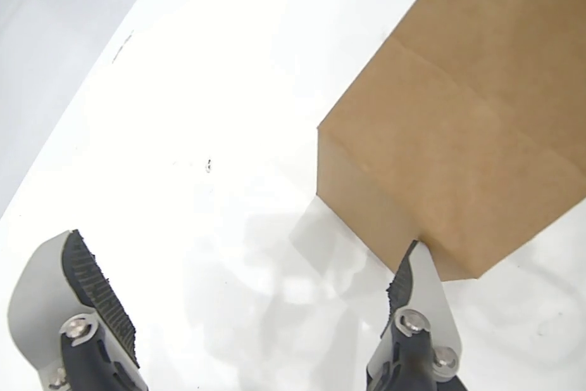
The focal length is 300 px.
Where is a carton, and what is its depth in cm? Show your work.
Pixel: (490, 145)
Opposite edges: (381, 46), (579, 201)
Apparent size = sqrt((579 - 381)^2 + (201 - 46)^2) = 251 px
True size ≈ 8.4 cm
Depth = focal length * true size / apparent size = 300 * 8.4 / 251 = 10.0 cm
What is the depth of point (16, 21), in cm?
132.9
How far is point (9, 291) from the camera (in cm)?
22.5
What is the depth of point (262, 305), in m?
0.190
